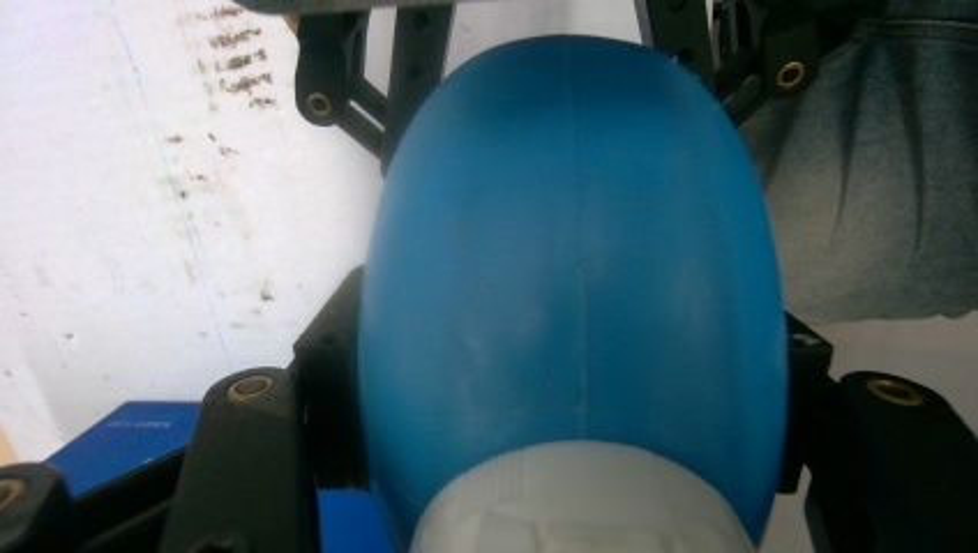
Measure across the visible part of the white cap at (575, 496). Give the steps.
Actual size: about 3.4 cm
Edge pixels: (437, 496), (720, 496)
Apparent size = 720 - 437 = 283 px
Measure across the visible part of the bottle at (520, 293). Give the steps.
Actual size: about 6.1 cm
Edge pixels: (363, 293), (778, 293)
Apparent size = 778 - 363 = 415 px
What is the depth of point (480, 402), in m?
0.07
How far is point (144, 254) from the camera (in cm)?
31.1
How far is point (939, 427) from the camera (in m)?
0.07
